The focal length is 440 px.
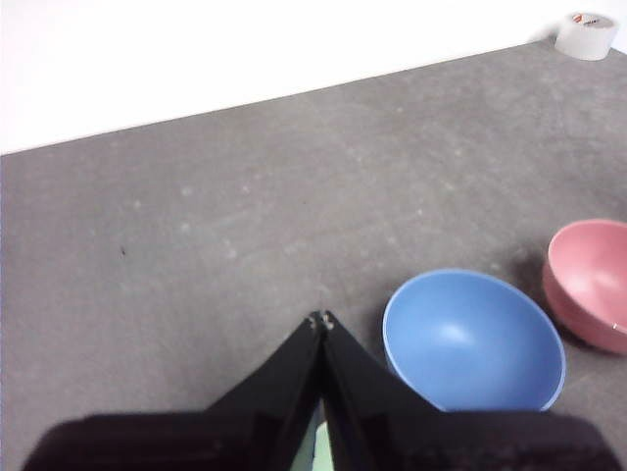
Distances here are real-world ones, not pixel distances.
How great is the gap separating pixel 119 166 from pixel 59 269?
20.7 centimetres

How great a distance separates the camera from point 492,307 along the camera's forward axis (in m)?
0.439

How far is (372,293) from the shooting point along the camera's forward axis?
0.507 metres

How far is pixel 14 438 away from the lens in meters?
0.392

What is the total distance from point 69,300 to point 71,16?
40.3 centimetres

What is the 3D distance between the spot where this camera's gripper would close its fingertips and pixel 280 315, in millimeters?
361

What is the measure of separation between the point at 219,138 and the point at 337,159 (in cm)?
20.2

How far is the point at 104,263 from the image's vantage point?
540 millimetres

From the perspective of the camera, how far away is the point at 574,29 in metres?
0.946

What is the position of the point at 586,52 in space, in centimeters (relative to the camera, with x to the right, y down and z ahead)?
(56.9, -39.4, 95.8)

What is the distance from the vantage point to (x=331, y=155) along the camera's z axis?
2.305ft

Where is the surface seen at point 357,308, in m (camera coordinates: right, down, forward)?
(0.040, 0.080, 0.492)

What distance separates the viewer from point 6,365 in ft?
1.452

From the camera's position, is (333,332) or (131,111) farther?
(131,111)

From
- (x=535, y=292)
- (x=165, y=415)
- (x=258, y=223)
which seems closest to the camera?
(x=165, y=415)

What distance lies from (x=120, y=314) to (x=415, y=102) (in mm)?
616

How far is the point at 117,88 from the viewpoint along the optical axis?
0.712 metres

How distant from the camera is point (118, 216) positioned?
1.971ft

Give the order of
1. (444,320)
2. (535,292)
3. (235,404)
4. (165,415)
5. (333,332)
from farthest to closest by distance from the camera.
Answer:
(535,292), (444,320), (333,332), (235,404), (165,415)

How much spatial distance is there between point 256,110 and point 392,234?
384mm

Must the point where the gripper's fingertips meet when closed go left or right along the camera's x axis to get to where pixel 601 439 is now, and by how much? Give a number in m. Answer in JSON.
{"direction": "right", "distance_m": 0.034}

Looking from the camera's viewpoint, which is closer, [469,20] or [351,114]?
[351,114]

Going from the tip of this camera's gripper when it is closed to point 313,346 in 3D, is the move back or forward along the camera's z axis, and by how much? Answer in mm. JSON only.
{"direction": "back", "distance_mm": 26}

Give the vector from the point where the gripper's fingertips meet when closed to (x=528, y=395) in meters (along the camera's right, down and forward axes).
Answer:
(0.174, 0.107, 0.241)

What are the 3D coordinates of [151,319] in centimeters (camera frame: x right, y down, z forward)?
(-18.3, 9.0, 48.2)

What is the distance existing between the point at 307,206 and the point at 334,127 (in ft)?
0.694

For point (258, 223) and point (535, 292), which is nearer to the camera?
point (535, 292)
